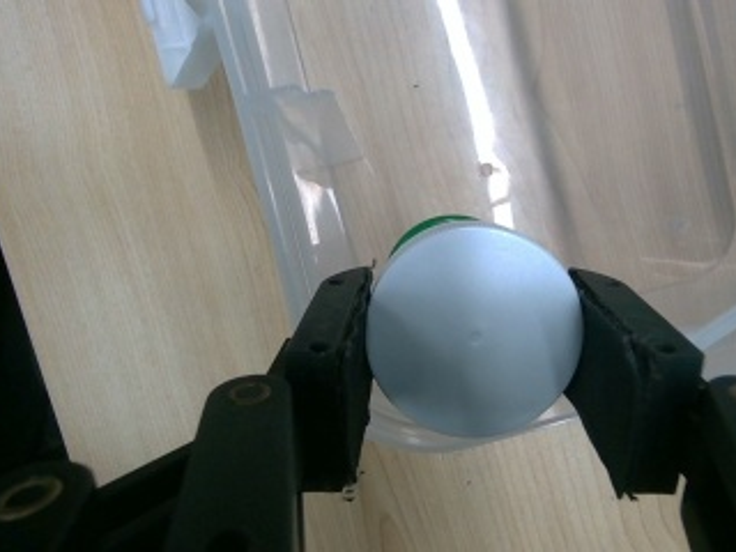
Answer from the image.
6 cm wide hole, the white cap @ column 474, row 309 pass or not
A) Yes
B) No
A
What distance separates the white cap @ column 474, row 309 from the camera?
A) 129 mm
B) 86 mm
B
